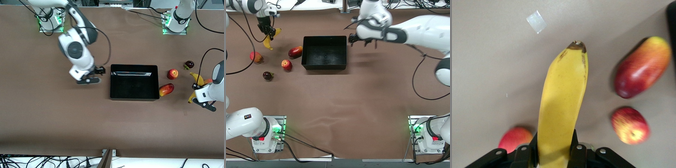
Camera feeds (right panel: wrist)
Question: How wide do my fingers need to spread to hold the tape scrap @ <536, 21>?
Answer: 2.4 centimeters

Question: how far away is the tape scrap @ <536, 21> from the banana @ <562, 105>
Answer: 18.4 centimeters

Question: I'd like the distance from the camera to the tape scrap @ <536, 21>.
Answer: 23.4 centimeters

